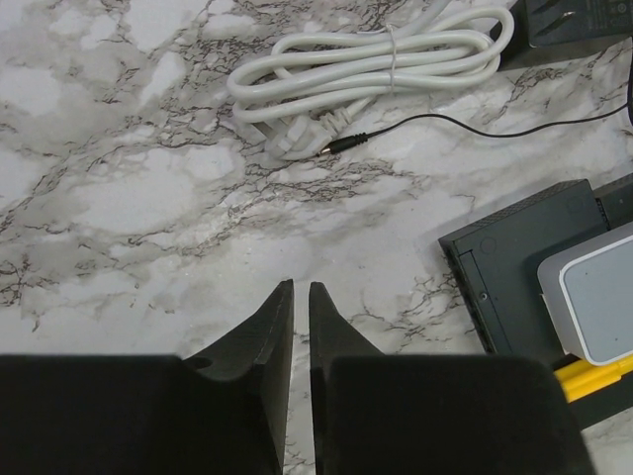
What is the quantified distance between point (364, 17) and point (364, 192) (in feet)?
0.388

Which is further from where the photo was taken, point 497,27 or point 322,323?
point 497,27

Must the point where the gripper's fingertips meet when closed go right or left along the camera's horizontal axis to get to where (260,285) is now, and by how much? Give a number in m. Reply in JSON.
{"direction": "left", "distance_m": 0.034}

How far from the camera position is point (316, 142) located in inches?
9.69

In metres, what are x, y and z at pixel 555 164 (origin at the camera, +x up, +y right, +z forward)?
(0.055, 0.168, 0.274)

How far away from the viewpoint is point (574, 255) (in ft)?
0.771

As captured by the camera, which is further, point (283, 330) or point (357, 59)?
point (357, 59)

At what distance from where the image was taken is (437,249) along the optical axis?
274mm

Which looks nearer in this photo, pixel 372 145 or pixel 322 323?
pixel 322 323

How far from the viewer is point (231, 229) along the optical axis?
266 millimetres

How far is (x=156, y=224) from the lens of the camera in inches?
10.36

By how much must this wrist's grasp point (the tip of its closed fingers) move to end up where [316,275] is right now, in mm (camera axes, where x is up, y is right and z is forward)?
(-4, 5, 122)

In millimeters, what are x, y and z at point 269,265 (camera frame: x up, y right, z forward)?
(-16, -35, 269)

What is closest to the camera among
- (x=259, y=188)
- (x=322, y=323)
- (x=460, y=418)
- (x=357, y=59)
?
(x=460, y=418)

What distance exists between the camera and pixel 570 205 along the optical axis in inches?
9.87

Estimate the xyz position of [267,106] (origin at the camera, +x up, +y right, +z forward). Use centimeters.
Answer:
(8.6, -3.3, 24.6)

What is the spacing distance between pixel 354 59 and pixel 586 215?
7.12 inches

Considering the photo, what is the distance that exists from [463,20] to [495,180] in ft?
0.349

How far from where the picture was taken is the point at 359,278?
27.3 centimetres

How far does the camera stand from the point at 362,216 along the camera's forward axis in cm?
27.0

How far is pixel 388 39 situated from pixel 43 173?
0.241 meters

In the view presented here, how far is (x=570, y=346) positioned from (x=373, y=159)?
17.6 centimetres

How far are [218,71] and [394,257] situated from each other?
17.4 cm

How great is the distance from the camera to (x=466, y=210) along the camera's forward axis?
0.273 m

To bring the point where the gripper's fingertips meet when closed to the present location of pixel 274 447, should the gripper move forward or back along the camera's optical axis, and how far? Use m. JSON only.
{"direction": "back", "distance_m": 0.058}

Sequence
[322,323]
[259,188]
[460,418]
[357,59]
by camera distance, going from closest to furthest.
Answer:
1. [460,418]
2. [322,323]
3. [357,59]
4. [259,188]

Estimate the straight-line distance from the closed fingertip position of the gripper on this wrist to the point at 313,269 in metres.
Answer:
0.122
